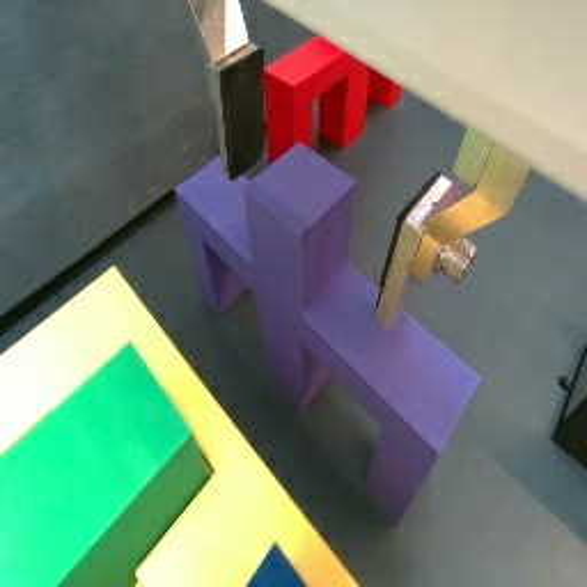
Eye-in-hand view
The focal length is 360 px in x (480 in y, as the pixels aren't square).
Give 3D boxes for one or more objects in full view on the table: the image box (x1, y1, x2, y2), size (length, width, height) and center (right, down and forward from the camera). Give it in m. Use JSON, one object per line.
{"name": "purple block", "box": [177, 144, 479, 521], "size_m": [0.150, 0.031, 0.100], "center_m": [0.003, 0.004, 0.171]}

